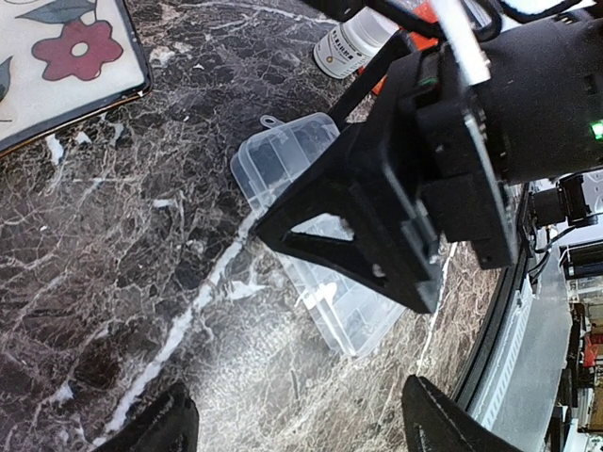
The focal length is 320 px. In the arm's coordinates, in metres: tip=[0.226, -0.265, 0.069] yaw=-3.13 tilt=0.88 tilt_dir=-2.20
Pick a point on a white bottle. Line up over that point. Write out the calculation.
White bottle: at (354, 41)
Where the gripper would land: (227, 369)
Gap right in the image ≈ 0.059 m
Gap up in the image ≈ 0.191 m
Image right, in the arm's axes = (cos(yaw), sin(yaw)) = (cos(-3.13), sin(-3.13)) = (-1.000, -0.012)
Image up, in the arm's axes = (-sin(yaw), cos(yaw)) = (0.012, -1.000)
Move = gap right × image right + gap up × image up = 0.059 × (-1.000, -0.012) + 0.191 × (0.012, -1.000) = (-0.057, -0.192) m
Target = tip + move = (0.226, -0.265) + (-0.057, -0.192) = (0.169, -0.457) m
Length of the move = √((-0.057)² + (-0.192)²) = 0.200 m
Already lined up (within 0.02 m)? 0.200 ≥ 0.02, so no
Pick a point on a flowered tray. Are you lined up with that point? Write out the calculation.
Flowered tray: at (72, 56)
Where the gripper would land: (227, 369)
Gap right in the image ≈ -0.092 m
Gap up in the image ≈ 0.131 m
Image right, in the arm's axes = (cos(yaw), sin(yaw)) = (cos(-3.13), sin(-3.13)) = (-1.000, -0.012)
Image up, in the arm's axes = (-sin(yaw), cos(yaw)) = (0.012, -1.000)
Move = gap right × image right + gap up × image up = -0.092 × (-1.000, -0.012) + 0.131 × (0.012, -1.000) = (0.094, -0.130) m
Target = tip + move = (0.226, -0.265) + (0.094, -0.130) = (0.320, -0.395) m
Length of the move = √(0.094² + (-0.130)²) = 0.160 m
Lined up (within 0.02 m)? 0.160 ≥ 0.02, so no
